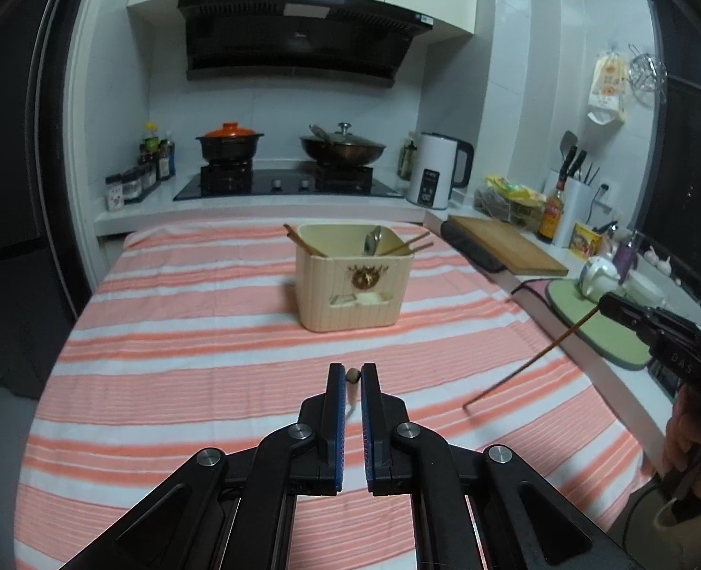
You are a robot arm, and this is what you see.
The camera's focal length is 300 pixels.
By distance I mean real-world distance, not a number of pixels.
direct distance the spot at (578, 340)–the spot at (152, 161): 55.7 inches
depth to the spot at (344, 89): 44.4 inches
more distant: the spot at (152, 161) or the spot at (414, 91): The spot at (414, 91)
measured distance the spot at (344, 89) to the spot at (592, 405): 55.3 inches
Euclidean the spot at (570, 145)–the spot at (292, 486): 49.6 inches
